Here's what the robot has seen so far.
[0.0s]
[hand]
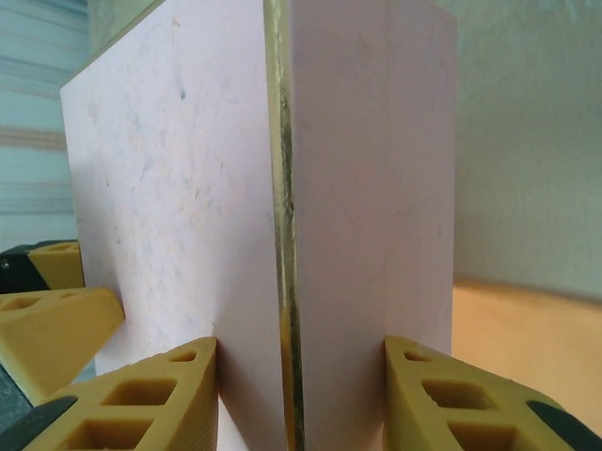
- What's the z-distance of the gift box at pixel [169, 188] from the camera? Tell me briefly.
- About 9.6 centimeters from the camera.
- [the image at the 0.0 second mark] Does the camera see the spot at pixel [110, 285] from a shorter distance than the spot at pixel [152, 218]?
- no
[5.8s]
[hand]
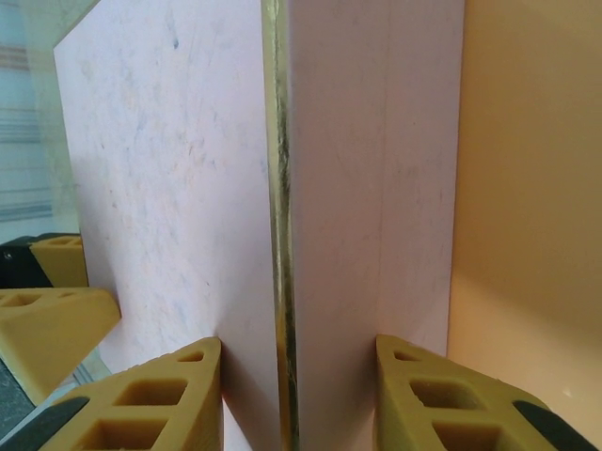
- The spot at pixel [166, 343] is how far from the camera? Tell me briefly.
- Maybe 11.5 centimeters.
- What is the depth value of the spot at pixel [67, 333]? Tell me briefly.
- Roughly 13.3 centimeters.
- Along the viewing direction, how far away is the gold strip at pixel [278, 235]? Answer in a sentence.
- It's about 6.5 centimeters away.
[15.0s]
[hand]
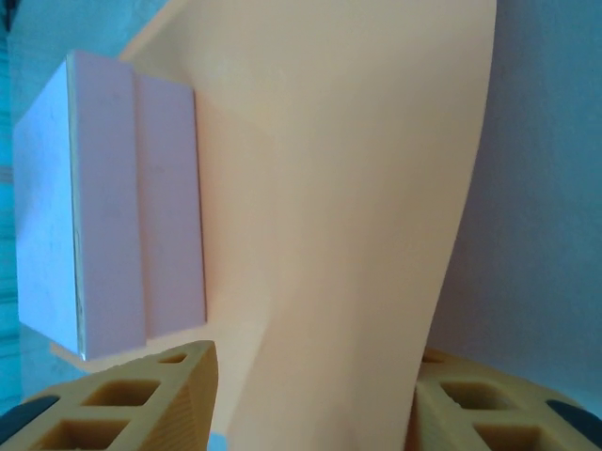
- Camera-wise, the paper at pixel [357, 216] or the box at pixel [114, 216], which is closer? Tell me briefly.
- The paper, I think.
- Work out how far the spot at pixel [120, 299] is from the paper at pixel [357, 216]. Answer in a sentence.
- I'd say 12.5 centimeters.
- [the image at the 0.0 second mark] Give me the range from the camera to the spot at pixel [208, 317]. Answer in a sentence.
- It's roughly 9.0 centimeters from the lens.
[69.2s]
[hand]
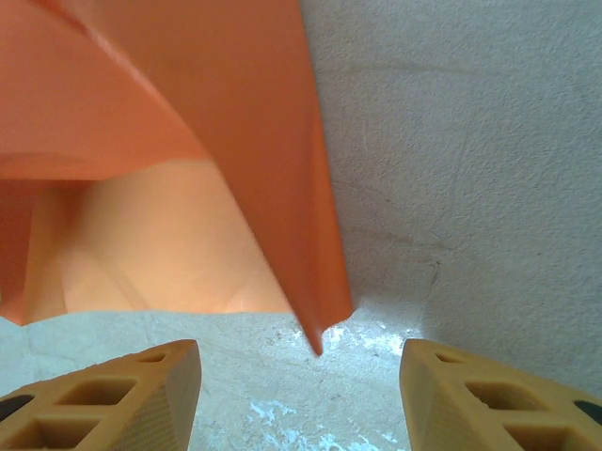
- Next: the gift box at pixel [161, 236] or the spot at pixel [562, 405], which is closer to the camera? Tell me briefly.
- Closer: the spot at pixel [562, 405]
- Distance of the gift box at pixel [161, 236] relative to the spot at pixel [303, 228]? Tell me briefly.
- Close to 6.8 centimeters.
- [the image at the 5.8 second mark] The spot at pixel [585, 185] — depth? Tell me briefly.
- 9.0 centimeters from the camera.
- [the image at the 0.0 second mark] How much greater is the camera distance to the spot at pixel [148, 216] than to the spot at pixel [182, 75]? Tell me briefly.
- Looks like 2.5 centimeters.
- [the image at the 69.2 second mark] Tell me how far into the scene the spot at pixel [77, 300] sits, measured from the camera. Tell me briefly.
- Around 18.4 centimeters.
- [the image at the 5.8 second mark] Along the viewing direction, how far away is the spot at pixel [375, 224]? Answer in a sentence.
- I'd say 7.9 centimeters.
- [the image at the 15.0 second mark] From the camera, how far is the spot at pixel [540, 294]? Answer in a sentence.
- The spot at pixel [540, 294] sits about 10.5 centimeters away.
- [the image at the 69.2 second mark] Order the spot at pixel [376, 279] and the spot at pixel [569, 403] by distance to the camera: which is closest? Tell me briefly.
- Looks like the spot at pixel [569, 403].
